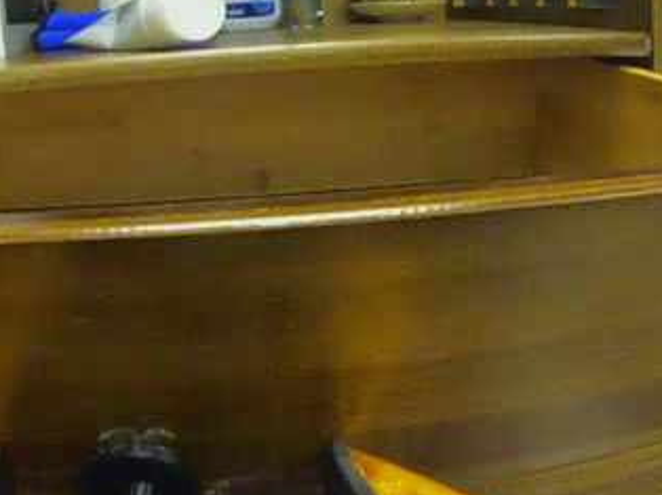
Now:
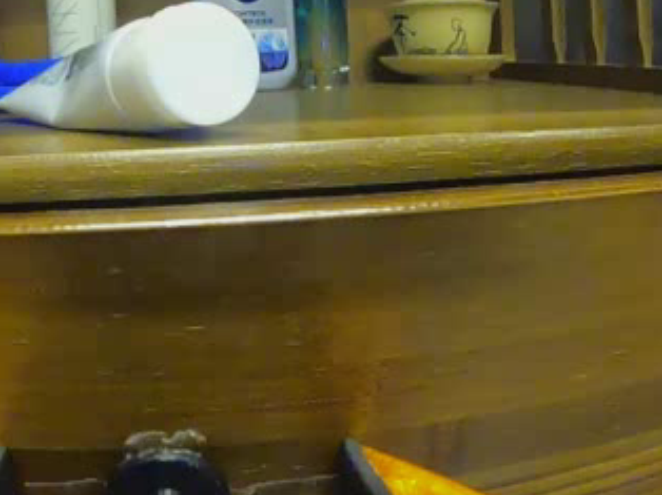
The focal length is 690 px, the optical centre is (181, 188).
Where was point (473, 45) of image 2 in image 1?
out of view
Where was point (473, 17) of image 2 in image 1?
out of view
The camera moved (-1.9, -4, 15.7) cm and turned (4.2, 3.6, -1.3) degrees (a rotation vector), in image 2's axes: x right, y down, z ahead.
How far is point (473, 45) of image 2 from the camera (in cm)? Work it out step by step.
In image 1: out of view, so can't triangulate
Depth by eye ≈ 41.4 cm
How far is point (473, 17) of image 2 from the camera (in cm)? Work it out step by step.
In image 1: out of view, so can't triangulate
Depth by eye ≈ 40.9 cm
